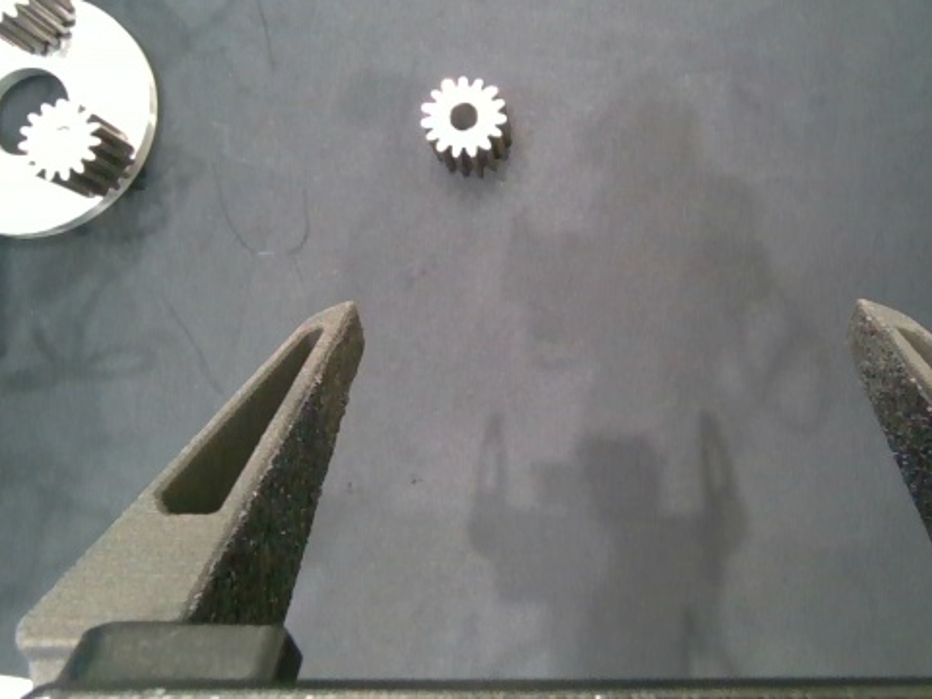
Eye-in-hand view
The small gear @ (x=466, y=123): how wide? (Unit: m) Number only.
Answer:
0.041
